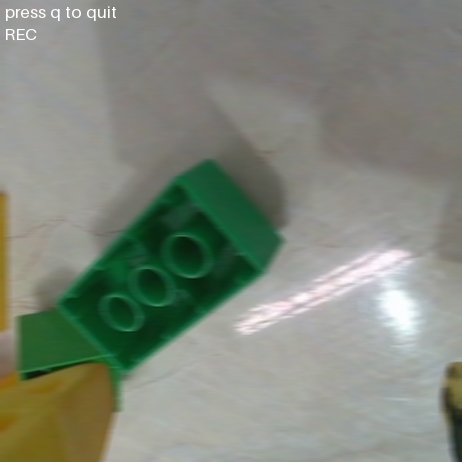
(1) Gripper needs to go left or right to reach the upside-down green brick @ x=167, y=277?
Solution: left
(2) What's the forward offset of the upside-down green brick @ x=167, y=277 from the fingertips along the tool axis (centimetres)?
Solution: 2.8 centimetres
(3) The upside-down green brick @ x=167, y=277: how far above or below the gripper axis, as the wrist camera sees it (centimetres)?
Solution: up by 0.9 centimetres
